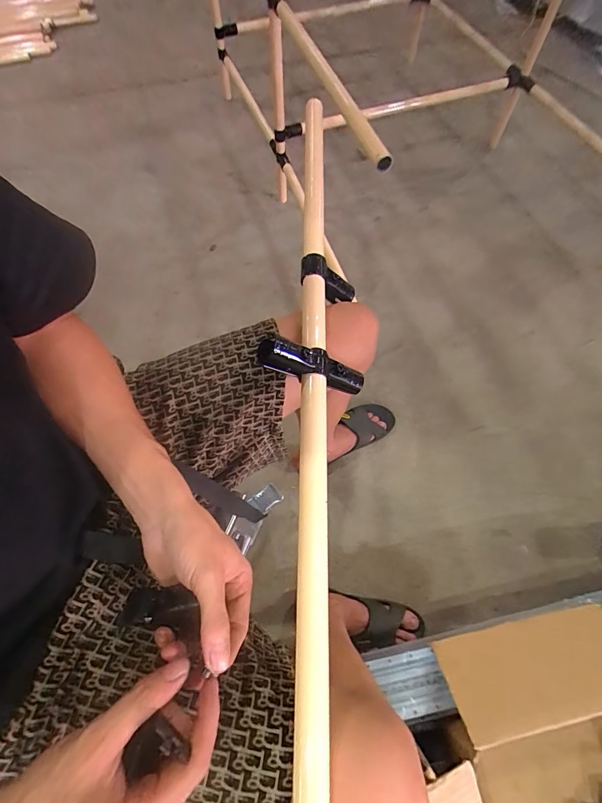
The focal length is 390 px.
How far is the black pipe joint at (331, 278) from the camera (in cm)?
50.0
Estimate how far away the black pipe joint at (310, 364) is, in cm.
43.1
